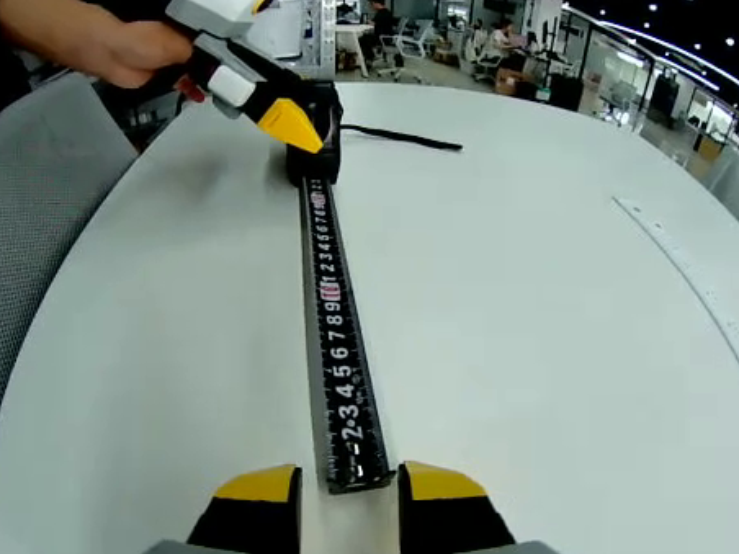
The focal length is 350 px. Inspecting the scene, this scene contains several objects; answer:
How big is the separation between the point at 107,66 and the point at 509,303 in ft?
1.149

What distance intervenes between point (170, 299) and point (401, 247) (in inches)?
6.00

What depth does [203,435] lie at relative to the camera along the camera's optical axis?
13.0 centimetres

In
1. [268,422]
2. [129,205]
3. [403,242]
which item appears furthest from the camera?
[129,205]

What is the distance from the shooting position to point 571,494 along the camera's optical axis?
11.6 cm

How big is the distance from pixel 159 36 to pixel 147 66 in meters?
0.026

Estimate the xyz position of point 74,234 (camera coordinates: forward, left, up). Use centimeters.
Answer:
(25.4, 29.7, 5.0)

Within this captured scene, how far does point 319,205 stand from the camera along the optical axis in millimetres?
244

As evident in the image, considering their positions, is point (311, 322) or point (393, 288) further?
point (393, 288)

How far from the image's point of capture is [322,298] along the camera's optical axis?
176 millimetres

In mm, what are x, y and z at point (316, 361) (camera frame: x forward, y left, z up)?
(154, 24, -39)

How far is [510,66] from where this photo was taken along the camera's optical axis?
4157 millimetres

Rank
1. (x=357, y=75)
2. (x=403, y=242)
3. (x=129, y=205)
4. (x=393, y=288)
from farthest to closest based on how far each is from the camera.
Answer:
(x=357, y=75)
(x=129, y=205)
(x=403, y=242)
(x=393, y=288)

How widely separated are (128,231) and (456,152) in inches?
13.30

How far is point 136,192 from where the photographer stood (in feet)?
0.930

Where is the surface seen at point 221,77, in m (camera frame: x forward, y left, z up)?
(0.194, 0.099, 0.139)

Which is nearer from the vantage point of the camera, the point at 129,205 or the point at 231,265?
the point at 231,265

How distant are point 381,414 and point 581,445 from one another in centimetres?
10.4

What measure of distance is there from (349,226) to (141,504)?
21.4 centimetres

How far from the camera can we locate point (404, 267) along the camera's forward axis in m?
0.218

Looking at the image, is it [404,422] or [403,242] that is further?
[403,242]

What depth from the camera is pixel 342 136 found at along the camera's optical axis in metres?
0.374

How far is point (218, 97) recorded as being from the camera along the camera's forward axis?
0.208 meters
